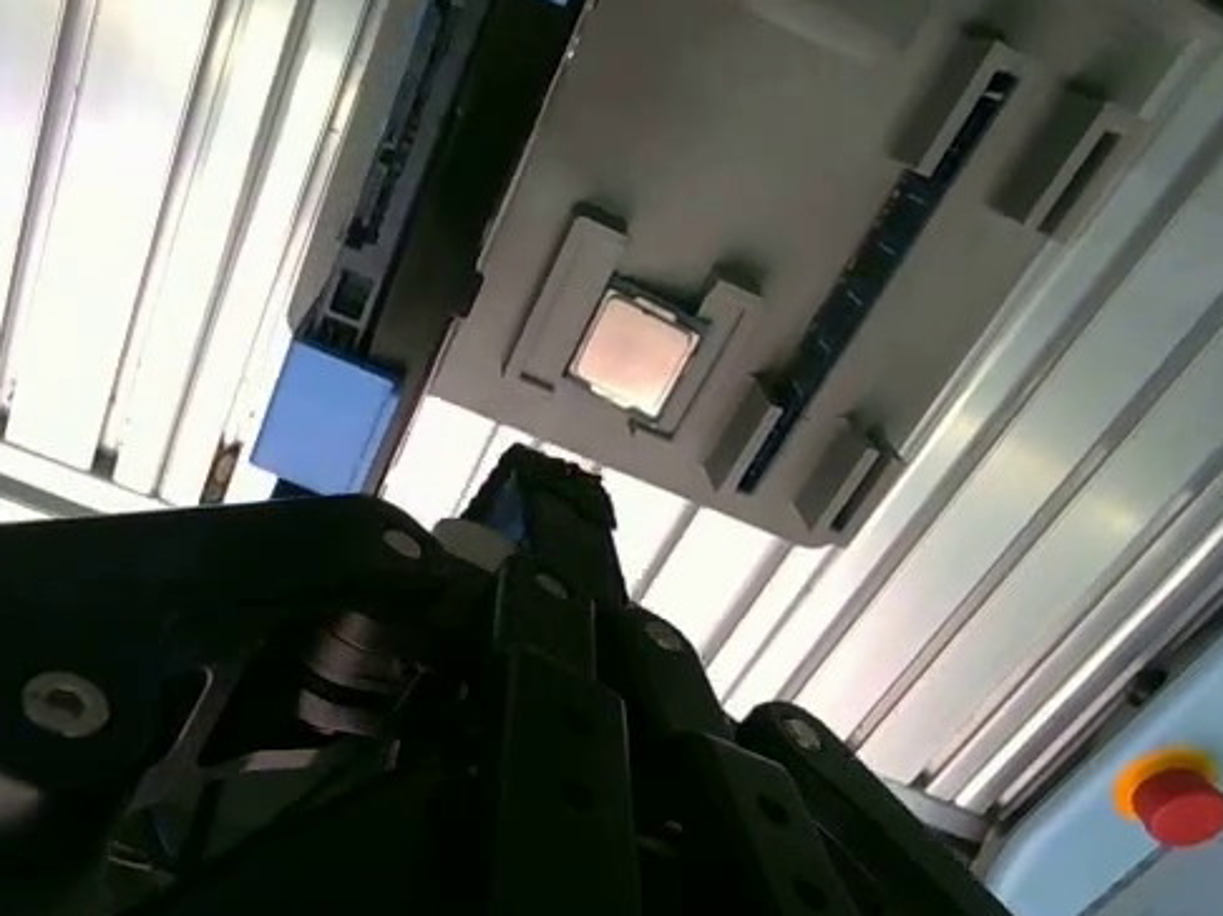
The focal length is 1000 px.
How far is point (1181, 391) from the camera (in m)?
0.34
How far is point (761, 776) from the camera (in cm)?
9.9
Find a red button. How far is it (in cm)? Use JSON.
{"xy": [1181, 811], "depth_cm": 36.4}
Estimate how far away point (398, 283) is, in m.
0.17
